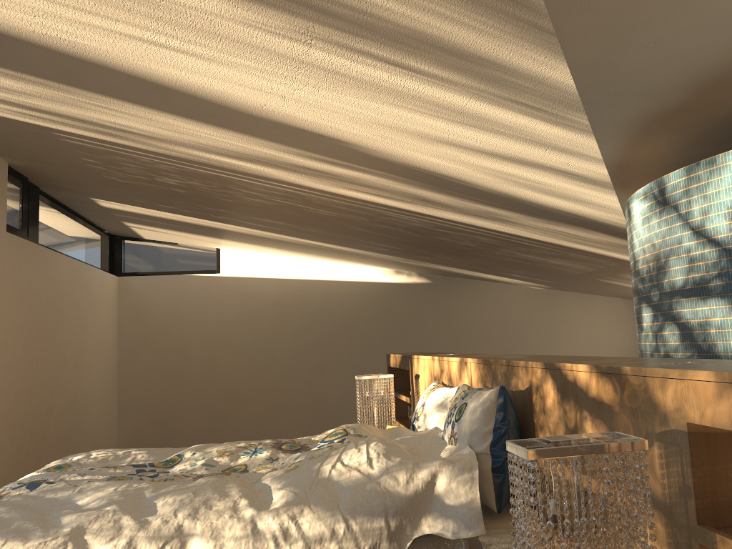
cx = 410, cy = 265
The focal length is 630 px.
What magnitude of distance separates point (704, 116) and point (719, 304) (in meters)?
0.86

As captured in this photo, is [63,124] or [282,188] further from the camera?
[282,188]

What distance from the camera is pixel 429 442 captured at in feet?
8.21

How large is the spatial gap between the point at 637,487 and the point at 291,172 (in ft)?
10.4

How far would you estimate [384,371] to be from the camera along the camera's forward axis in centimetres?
754

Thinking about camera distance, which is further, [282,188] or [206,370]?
[206,370]

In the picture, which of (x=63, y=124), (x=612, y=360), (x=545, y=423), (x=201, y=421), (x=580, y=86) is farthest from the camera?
(x=201, y=421)

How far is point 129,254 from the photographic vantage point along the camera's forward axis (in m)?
7.29

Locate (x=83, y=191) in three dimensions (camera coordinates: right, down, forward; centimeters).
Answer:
(-267, -60, 517)

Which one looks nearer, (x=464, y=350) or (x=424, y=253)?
(x=424, y=253)

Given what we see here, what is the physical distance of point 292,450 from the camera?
288cm

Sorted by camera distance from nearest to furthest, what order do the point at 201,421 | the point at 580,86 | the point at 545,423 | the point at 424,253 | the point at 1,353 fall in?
the point at 545,423 → the point at 580,86 → the point at 1,353 → the point at 424,253 → the point at 201,421

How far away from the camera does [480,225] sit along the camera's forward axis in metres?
4.90

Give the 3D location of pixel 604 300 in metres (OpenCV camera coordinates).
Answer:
(2.51, 0.46, 8.16)

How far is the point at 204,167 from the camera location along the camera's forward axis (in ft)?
13.4

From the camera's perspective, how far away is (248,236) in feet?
21.1

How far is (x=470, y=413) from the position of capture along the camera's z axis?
222cm

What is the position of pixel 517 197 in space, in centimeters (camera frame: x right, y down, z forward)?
(69, -43, 402)

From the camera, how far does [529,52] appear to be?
7.21 ft

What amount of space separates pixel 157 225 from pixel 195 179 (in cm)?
225

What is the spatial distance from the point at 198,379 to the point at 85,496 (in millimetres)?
5170

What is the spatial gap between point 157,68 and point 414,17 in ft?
4.01

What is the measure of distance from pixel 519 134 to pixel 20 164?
362cm
